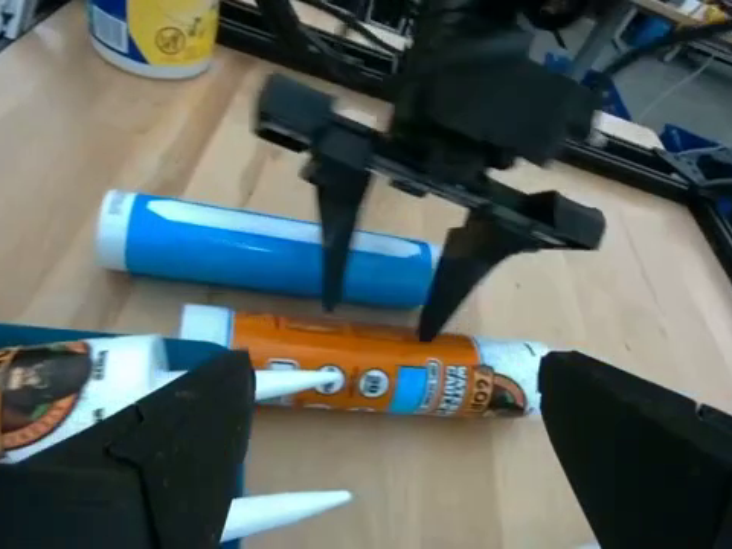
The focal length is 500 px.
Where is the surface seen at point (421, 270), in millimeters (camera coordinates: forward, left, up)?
(325, -36, 2)

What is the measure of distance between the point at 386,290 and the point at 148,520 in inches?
10.52

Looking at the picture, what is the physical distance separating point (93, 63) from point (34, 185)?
16.1 centimetres

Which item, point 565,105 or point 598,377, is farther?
point 565,105

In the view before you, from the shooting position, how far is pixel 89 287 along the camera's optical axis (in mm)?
284

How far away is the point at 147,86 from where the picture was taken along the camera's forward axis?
422 millimetres

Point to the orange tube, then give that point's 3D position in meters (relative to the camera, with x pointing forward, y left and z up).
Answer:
(362,380), at (0.261, 0.002, -0.056)

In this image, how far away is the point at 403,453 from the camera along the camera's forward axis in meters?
0.282

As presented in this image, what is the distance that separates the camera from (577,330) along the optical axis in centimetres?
39.9

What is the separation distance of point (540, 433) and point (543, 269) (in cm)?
16.2

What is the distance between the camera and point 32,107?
362 millimetres

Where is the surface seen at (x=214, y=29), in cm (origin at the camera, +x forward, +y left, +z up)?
(44.0, 13.7, 22.0)

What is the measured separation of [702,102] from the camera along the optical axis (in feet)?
11.320

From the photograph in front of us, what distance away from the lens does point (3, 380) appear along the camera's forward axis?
160 mm

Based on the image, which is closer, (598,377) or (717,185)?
(598,377)

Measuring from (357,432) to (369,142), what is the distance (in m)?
0.159

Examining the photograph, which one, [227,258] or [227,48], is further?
[227,48]

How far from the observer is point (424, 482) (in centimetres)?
27.5
